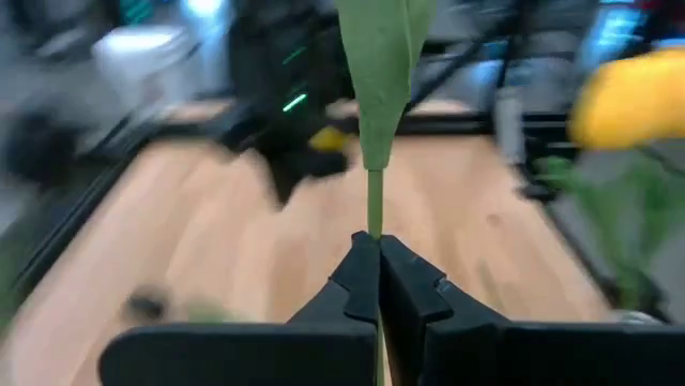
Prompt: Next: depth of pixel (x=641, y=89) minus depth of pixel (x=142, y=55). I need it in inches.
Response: -74.8 in

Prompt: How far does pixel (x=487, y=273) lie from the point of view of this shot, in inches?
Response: 18.6 in

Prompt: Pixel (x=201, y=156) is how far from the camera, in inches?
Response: 27.6 in

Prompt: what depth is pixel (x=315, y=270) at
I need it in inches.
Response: 18.7 in

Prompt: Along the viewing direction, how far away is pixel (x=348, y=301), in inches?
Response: 2.6 in

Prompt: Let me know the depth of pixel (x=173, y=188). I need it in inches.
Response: 24.3 in

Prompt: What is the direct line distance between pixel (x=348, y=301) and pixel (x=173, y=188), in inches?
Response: 24.9 in

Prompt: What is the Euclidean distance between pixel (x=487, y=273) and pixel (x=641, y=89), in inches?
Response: 13.4 in

